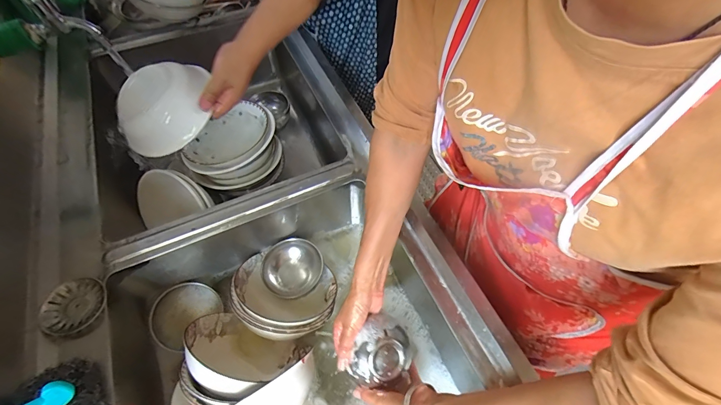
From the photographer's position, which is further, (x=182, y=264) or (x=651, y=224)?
(x=182, y=264)

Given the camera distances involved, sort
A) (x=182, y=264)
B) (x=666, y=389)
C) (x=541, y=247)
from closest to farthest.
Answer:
(x=666, y=389)
(x=541, y=247)
(x=182, y=264)

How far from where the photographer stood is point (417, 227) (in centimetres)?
50.9

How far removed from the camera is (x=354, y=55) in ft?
2.67

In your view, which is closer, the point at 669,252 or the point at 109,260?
the point at 669,252

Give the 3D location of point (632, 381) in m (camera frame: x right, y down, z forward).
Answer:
(0.187, 0.123, 0.231)

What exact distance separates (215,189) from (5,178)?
28.8cm

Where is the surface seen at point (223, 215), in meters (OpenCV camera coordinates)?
(-0.213, 0.020, 0.519)

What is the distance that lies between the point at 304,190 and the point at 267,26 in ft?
0.86

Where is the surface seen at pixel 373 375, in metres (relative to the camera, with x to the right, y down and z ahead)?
(0.018, 0.241, 0.465)

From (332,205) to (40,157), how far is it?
481 millimetres

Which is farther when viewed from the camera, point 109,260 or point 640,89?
point 109,260

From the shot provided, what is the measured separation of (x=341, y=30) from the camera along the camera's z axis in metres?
0.75

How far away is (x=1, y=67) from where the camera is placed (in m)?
0.52

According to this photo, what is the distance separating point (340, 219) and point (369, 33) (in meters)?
0.45

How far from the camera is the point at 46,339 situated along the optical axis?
0.41 meters

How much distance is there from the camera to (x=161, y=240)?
492mm

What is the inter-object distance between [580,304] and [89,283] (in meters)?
0.64

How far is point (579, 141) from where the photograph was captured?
0.683 feet

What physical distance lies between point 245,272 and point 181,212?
200 mm

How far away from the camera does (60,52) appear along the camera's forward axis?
683mm

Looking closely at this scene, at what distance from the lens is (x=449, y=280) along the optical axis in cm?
46.2

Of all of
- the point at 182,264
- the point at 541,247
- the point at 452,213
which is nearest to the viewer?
the point at 541,247
